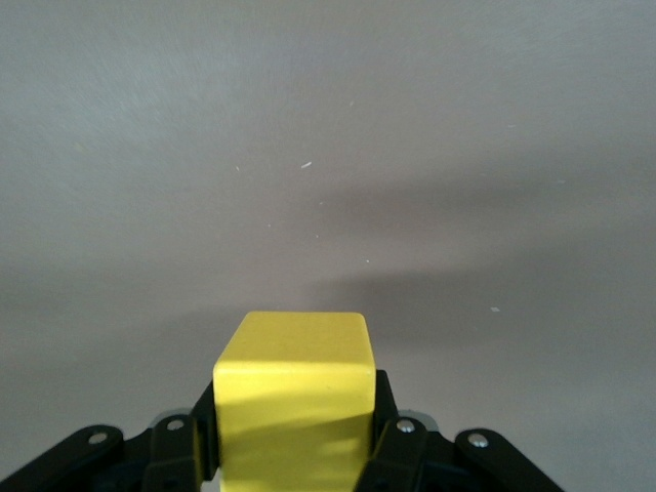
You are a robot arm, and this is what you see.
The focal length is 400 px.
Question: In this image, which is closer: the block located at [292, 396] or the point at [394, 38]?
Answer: The block located at [292, 396].

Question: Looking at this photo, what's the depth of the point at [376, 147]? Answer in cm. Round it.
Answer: 23 centimeters.

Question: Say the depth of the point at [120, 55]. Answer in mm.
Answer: 214 millimeters.

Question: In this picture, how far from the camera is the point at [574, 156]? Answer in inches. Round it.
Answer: 9 inches.

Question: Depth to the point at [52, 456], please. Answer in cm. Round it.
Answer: 10 centimeters.

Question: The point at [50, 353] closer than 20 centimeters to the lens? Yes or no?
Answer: No.

